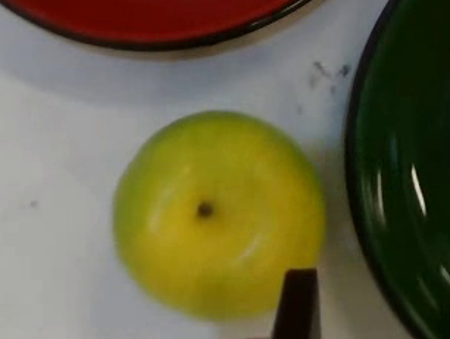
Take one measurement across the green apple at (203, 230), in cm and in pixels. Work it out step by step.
Real size ≈ 7.9 cm
Edge pixels: (147, 292), (290, 138)
Size in the image = √((290 − 147)² + (292 − 138)²) = 210 px
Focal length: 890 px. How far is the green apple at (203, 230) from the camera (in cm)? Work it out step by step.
Distance from the camera = focal length × real size ÷ size in the image = 890 × 7.9 ÷ 210 = 33.5 cm
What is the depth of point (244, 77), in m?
0.399
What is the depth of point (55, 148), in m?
0.410
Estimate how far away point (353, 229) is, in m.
0.383
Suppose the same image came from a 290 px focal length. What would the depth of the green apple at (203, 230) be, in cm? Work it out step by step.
Distance from the camera = focal length × real size ÷ size in the image = 290 × 7.9 ÷ 210 = 10.9 cm
